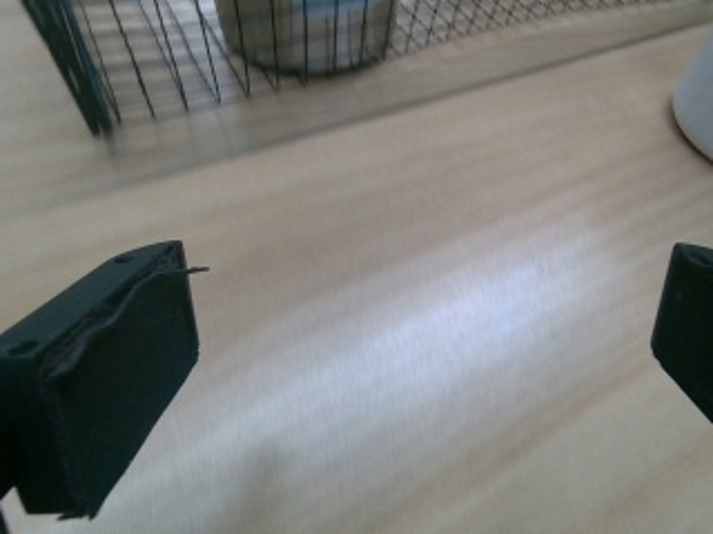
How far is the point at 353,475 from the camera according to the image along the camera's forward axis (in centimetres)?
13.9

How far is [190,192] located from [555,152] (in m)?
0.16

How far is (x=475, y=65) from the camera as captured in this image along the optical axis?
24.0 cm

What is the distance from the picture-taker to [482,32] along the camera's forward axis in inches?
10.04

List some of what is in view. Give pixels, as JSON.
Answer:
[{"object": "black wire basket", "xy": [145, 56]}]

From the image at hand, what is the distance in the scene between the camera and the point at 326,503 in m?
0.14

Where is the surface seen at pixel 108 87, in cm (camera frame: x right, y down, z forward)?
(-10.7, -7.8, 21.7)

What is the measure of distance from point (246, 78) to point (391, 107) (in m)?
0.07

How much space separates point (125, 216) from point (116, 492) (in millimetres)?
95

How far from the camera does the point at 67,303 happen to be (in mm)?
73

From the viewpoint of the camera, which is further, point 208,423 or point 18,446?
point 208,423

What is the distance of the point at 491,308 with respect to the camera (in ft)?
0.55

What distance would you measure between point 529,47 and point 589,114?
5.4cm

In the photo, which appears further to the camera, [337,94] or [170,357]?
[337,94]

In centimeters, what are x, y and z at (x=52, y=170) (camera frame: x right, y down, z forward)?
(-11.5, -3.7, 19.3)

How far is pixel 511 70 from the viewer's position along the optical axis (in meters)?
0.24

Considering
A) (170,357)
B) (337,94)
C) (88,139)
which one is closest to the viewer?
(170,357)

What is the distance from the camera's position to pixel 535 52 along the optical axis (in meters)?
0.25
